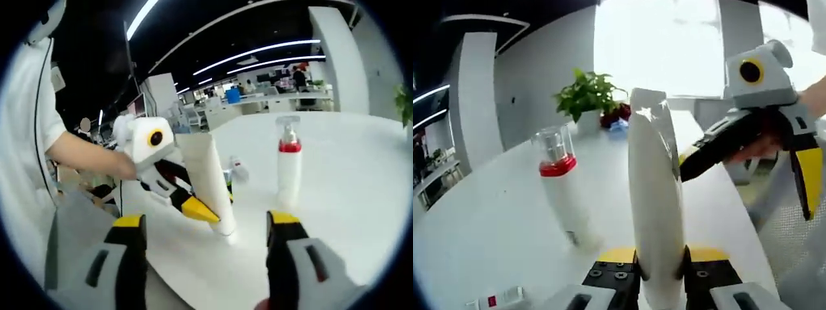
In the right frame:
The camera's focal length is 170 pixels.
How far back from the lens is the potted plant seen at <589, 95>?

approx. 79.8 cm

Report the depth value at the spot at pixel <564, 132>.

approx. 17.9 cm

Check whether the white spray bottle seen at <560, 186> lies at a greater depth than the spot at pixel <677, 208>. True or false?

true

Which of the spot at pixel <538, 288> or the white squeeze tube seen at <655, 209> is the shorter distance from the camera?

the white squeeze tube seen at <655, 209>

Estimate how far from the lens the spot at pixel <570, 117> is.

approx. 251.0 cm

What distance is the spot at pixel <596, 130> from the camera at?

approx. 96.6 cm

